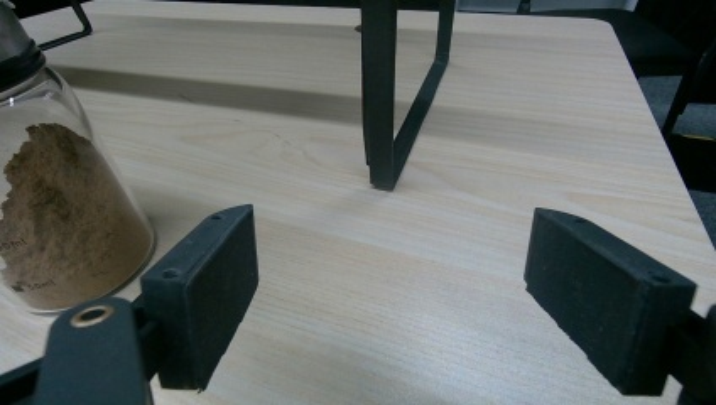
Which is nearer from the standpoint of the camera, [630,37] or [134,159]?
[134,159]

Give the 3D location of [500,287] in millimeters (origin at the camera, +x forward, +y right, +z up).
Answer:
(74, 29, -17)

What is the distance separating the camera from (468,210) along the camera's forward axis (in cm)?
9.2

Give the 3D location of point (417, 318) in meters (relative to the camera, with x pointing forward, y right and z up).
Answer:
(0.069, 0.011, -0.022)

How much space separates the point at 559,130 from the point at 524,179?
33 millimetres

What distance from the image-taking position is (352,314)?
7.1 centimetres

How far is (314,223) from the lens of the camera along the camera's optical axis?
0.091 meters

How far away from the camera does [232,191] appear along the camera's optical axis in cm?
10.3

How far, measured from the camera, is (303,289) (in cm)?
7.6

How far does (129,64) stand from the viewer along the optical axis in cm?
19.3

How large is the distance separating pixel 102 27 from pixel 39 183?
268 millimetres

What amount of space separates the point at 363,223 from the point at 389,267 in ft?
0.049

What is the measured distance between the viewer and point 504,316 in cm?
6.9

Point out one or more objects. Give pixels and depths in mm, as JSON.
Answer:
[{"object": "worktop", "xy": [473, 279], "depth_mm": 76}]

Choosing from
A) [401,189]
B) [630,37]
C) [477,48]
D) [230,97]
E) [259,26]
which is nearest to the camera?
[401,189]

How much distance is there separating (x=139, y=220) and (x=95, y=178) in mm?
15

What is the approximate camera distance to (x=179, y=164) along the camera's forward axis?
115 mm

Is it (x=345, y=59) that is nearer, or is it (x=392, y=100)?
(x=392, y=100)
